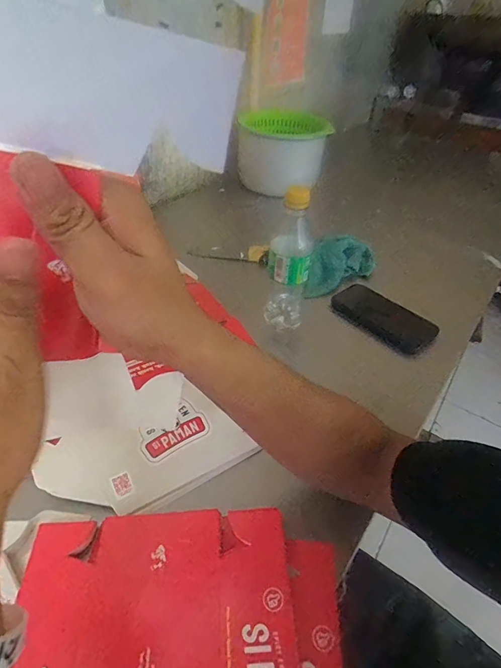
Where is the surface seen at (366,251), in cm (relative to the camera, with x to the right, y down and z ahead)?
(22.0, -15.6, 73.6)

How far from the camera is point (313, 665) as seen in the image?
30.6 centimetres

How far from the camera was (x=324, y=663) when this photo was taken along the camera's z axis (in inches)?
12.05

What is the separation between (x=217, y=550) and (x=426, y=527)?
183 mm

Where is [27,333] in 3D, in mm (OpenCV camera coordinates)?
(-97, 0, 170)

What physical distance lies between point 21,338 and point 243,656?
0.959ft

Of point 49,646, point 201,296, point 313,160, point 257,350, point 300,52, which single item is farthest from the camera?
point 300,52

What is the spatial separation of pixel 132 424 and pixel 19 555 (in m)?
0.149

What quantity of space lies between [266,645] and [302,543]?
0.086 meters

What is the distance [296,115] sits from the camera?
3.243 feet

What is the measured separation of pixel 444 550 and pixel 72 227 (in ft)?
1.127

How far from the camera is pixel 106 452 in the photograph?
1.329 ft

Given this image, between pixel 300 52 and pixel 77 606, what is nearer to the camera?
pixel 77 606

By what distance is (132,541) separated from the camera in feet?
1.176

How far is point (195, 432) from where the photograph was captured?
1.443 feet

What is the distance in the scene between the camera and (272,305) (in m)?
0.613

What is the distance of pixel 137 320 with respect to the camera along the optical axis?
0.191m

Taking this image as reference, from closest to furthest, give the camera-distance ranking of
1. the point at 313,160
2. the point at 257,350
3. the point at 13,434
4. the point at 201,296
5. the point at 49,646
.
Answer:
the point at 13,434
the point at 257,350
the point at 49,646
the point at 201,296
the point at 313,160

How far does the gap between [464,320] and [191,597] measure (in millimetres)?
1150

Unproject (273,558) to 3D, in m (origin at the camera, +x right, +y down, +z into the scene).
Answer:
(0.021, 0.201, 0.348)

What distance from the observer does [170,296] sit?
199 mm

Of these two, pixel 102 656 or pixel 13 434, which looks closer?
pixel 13 434

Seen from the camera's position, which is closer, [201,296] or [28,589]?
[28,589]
